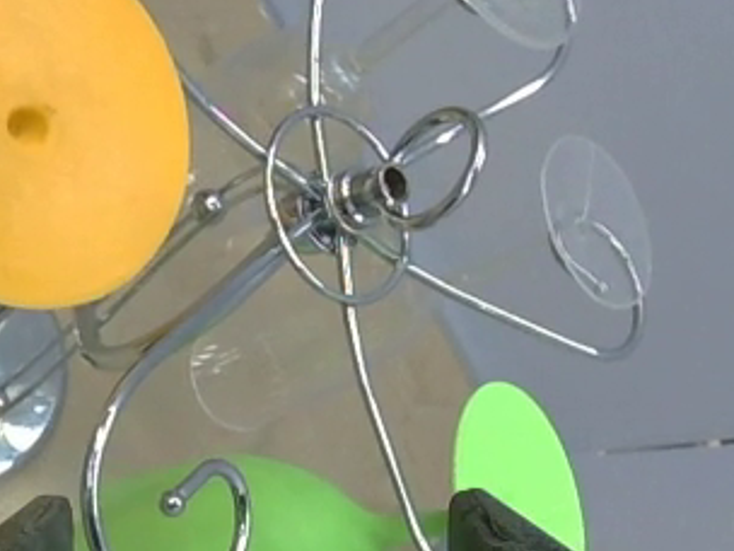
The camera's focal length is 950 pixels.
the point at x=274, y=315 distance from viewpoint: 67.0 cm
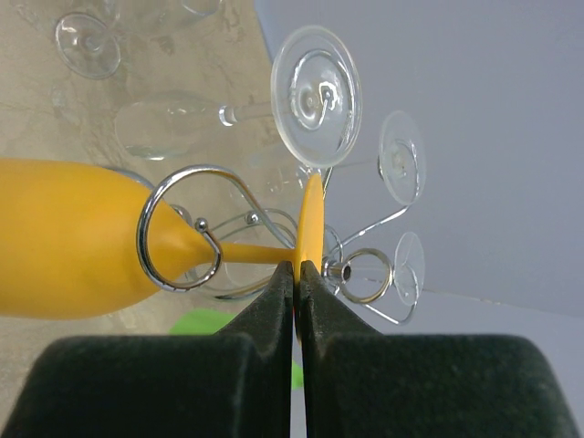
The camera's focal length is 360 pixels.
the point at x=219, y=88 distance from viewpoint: 54.5 cm
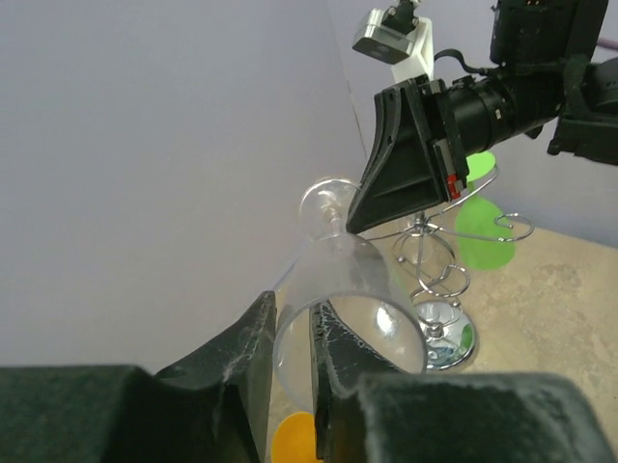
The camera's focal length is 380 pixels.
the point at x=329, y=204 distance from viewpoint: 33.3 cm
